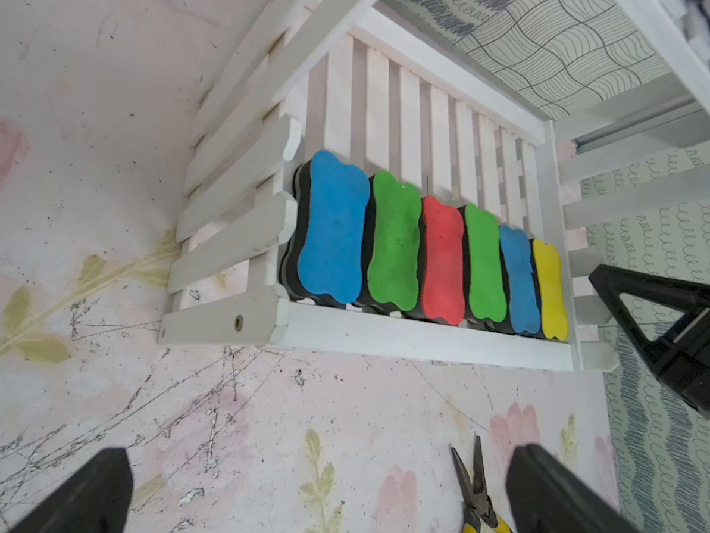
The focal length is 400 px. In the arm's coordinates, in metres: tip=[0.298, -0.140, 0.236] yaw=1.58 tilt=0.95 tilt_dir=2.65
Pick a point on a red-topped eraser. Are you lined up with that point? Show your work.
Red-topped eraser: pixel (440, 300)
Going straight down, the gripper lands at: (137, 417)
Offset right in the image: about 0.126 m
Offset up in the image: about 0.061 m
Image right, in the arm's axes = (cos(yaw), sin(yaw)) = (cos(1.58), sin(1.58)) = (-0.009, 1.000)
Image up, in the arm's axes = (-sin(yaw), cos(yaw)) = (-1.000, -0.009)
Move = offset right * image right + offset up * image up = 0.126 * (-0.009, 1.000) + 0.061 * (-1.000, -0.009) = (-0.062, 0.125) m
New position = tip + move = (0.298, -0.140) + (-0.062, 0.125) = (0.236, -0.015) m
Length of the move = sqrt((-0.062)^2 + 0.125^2) = 0.140 m
Lined up (within 0.02 m)? 0.140 >= 0.02, so no
